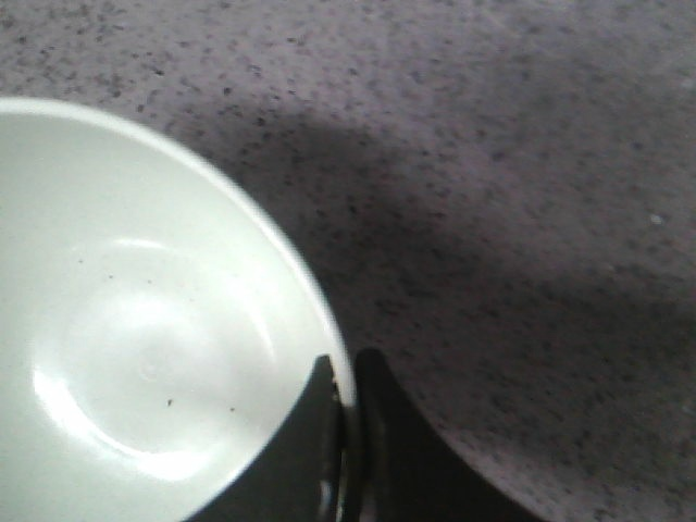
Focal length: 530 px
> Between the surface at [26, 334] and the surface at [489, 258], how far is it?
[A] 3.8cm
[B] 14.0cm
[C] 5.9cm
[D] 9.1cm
[B]
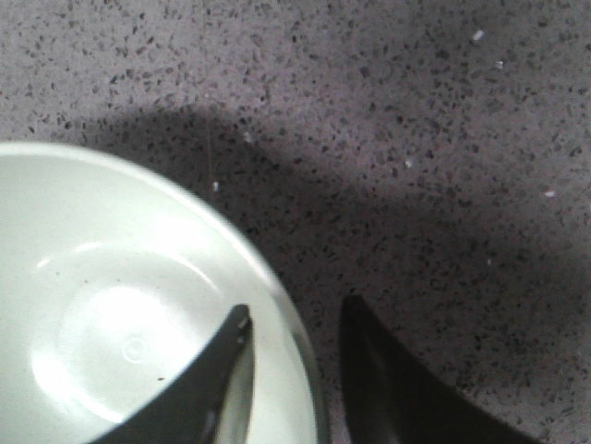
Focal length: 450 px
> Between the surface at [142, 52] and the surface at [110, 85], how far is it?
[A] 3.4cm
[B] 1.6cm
[B]
